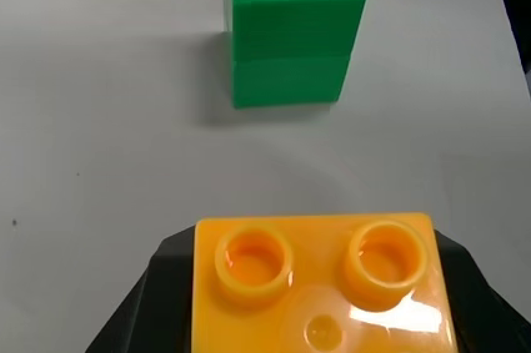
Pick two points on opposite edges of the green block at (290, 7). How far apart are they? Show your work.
Actual size: about 3.1 cm
Endpoints: (232, 11), (364, 3)
Size in pixels = sqrt((364 - 232)^2 + (11 - 3)^2) = 132 px
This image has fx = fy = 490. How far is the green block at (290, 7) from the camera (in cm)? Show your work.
Depth = focal length * actual size / size in pixels = 490 * 3.1 / 132 = 11.5 cm
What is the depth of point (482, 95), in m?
0.145
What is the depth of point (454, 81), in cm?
14.7
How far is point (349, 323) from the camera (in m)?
0.064
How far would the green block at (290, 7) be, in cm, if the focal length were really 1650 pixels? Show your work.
Depth = focal length * actual size / size in pixels = 1650 * 3.1 / 132 = 38.8 cm
